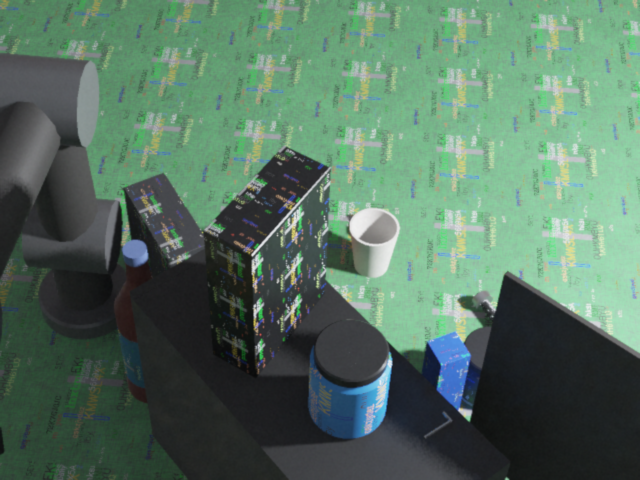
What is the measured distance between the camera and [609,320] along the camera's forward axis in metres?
1.793

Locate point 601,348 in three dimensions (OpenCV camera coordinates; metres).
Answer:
(0.295, 0.114, 1.226)

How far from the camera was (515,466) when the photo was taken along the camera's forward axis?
1.482 metres

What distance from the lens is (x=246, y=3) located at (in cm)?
226.4

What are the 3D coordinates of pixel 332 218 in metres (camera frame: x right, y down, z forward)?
(0.020, -0.035, 1.912)

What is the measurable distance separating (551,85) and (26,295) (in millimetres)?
1005

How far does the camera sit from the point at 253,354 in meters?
1.291

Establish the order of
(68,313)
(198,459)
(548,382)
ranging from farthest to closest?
(68,313)
(198,459)
(548,382)

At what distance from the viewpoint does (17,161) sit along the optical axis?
136.3cm

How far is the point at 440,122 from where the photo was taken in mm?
2064

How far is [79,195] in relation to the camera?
1552 millimetres

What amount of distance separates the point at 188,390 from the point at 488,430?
0.383 metres

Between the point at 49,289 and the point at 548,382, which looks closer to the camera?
the point at 548,382

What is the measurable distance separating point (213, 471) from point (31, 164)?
1.454 ft

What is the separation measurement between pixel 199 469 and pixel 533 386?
0.458 metres

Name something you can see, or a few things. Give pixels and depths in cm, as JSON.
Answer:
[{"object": "cup", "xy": [374, 233], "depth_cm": 183.7}]

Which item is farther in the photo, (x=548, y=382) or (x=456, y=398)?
(x=456, y=398)

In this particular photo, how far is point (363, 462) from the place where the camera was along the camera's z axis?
1.261 meters
